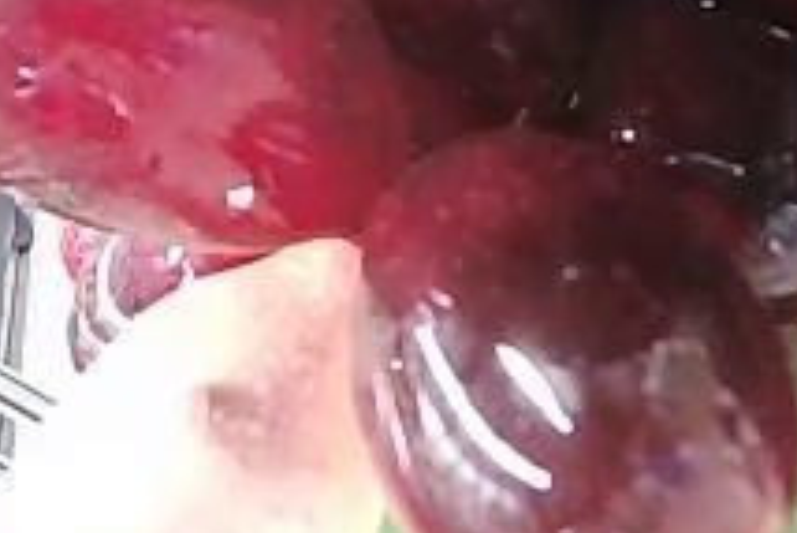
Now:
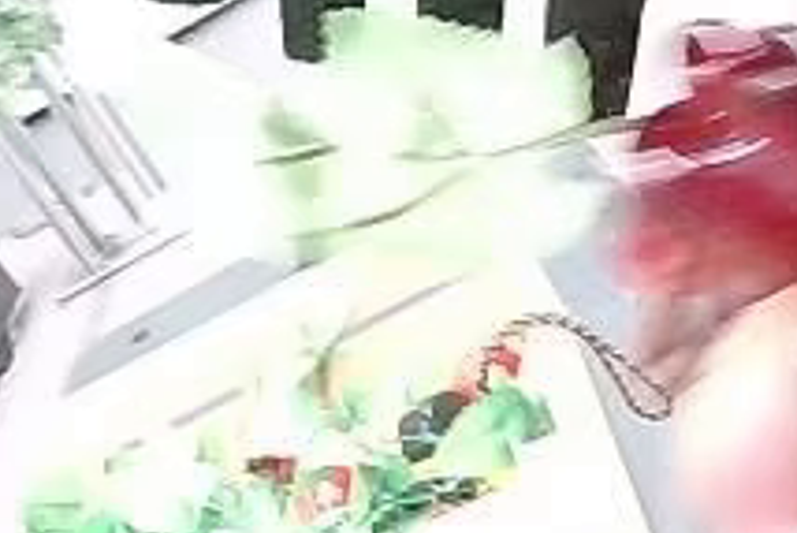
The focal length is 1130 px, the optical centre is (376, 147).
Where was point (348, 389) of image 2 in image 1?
hidden
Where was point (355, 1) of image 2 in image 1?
out of view
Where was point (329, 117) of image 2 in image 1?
out of view
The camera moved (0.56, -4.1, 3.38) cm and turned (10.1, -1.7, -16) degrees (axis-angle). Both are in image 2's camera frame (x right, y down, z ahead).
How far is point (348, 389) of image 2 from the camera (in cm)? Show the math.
In image 1: hidden, so can't triangulate
Depth by eye: about 85.2 cm
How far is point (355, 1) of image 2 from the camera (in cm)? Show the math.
In image 1: out of view, so can't triangulate
Depth by eye: about 17.0 cm
